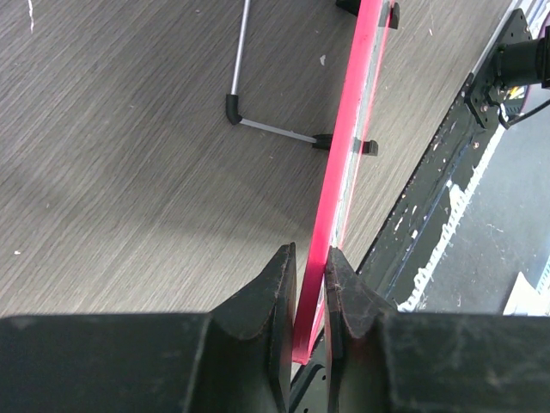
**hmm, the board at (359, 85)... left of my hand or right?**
right

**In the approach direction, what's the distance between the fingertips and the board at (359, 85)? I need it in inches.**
1.1 inches

